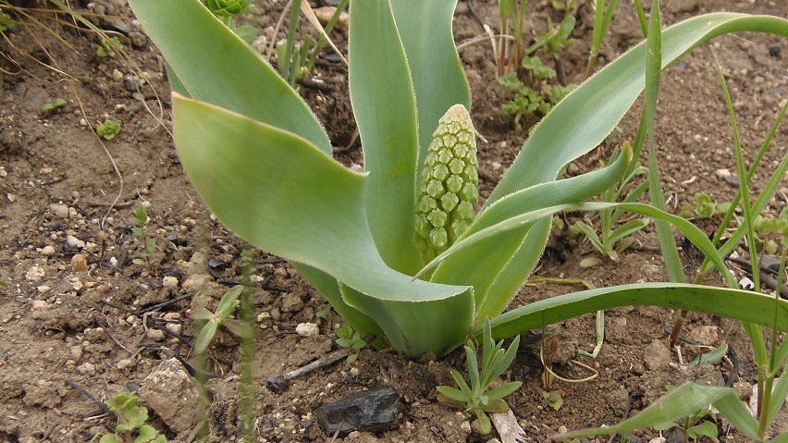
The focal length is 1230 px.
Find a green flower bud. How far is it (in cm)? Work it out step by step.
Location: (448, 185)
Endpoints: (431, 259), (461, 105)
Size in the image = sqrt((461 - 431)**2 + (259 - 105)**2) = 157 px
Physical size ~ 5.5 cm
Depth = focal length * physical size / size in the image = 1230 * 5.5 / 157 = 43.1 cm
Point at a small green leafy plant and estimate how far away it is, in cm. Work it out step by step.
Location: (483, 380)
Endpoints: (469, 411), (517, 336)
Size in the image = sqrt((517 - 469)**2 + (411 - 336)**2) = 89 px
Physical size ~ 3.2 cm
Depth = focal length * physical size / size in the image = 1230 * 3.2 / 89 = 44.2 cm
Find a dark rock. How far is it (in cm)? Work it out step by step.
Location: (360, 412)
Endpoints: (318, 422), (398, 402)
Size in the image = sqrt((398 - 318)**2 + (422 - 402)**2) = 82 px
Physical size ~ 2.9 cm
Depth = focal length * physical size / size in the image = 1230 * 2.9 / 82 = 43.5 cm
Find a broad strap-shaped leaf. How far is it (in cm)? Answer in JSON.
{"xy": [386, 85], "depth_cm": 43.9}
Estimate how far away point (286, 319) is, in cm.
49.2
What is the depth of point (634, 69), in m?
0.454
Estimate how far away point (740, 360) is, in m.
0.494
